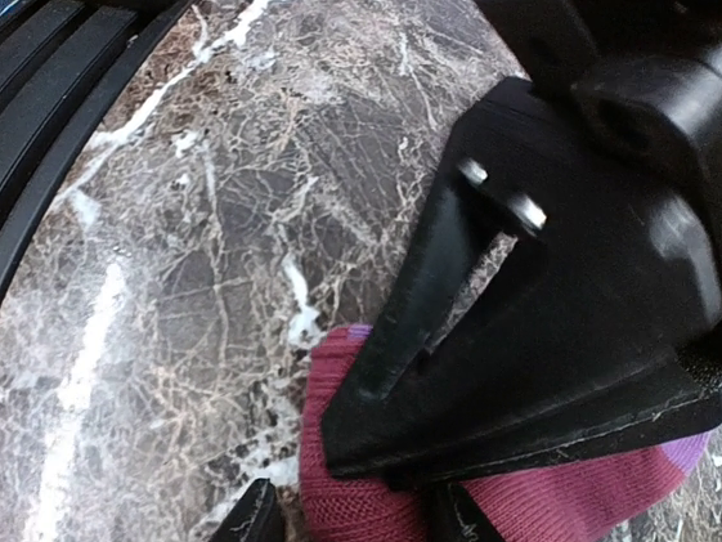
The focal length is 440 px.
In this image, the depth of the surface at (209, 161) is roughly 5 inches.
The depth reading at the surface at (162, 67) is 6 inches.
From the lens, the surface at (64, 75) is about 5 inches away.
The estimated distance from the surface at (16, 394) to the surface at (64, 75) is 5 inches.
